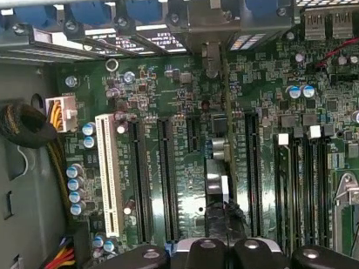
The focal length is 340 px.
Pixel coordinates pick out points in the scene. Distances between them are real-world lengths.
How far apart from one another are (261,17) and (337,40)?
0.416ft

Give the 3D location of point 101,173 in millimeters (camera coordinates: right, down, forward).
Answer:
(-53, 26, 241)

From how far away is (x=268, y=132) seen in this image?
23.9 centimetres

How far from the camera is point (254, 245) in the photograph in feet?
0.367

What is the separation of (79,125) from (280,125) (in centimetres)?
14.2

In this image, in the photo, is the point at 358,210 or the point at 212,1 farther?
the point at 358,210

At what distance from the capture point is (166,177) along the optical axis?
0.249 metres

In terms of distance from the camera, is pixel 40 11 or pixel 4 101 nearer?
pixel 40 11

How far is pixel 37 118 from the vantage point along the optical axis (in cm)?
21.7

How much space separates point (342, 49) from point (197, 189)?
0.142 meters

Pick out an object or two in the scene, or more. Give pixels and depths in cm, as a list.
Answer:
- motherboard (294,151): 23.8 cm

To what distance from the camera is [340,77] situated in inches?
8.65

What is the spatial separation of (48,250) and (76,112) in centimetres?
9.4

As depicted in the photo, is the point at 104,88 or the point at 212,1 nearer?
the point at 212,1

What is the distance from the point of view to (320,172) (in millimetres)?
238

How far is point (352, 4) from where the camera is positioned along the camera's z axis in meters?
0.188

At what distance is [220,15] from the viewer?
125 millimetres

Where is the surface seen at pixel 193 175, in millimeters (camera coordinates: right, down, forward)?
(11, 29, 249)
